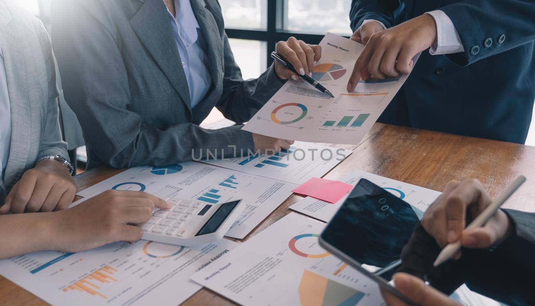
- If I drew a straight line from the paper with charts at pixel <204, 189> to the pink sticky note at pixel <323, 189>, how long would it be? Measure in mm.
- 160 mm
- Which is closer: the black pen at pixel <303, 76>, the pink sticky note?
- the pink sticky note
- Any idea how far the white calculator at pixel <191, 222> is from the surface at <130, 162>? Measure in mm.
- 206 mm
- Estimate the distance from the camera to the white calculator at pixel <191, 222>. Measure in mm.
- 593 mm
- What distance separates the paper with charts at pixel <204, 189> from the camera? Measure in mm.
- 695 mm
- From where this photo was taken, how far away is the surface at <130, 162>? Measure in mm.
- 752 mm
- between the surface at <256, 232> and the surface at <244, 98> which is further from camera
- the surface at <244, 98>
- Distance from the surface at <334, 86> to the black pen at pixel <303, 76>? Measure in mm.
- 51 mm
